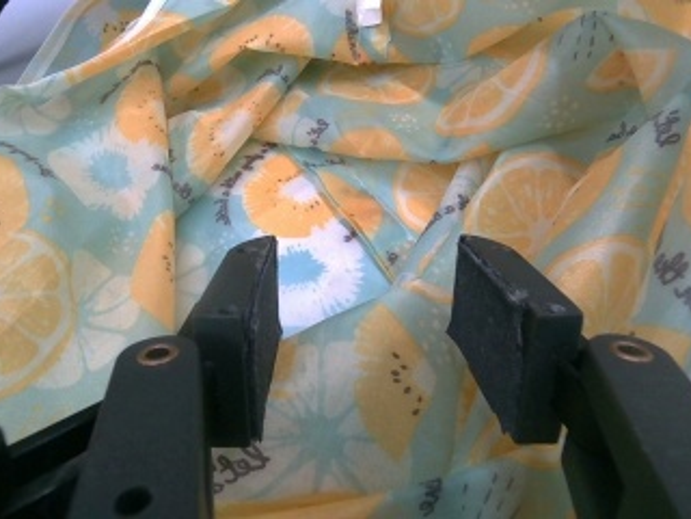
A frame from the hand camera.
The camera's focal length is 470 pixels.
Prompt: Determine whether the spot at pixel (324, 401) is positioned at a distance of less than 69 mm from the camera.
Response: No.

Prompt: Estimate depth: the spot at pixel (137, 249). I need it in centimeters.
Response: 15.8 cm.

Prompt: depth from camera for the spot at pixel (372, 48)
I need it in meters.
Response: 0.192 m.

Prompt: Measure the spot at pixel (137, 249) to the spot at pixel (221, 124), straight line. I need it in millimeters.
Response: 64 mm.

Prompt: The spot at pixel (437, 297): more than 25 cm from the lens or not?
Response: No.

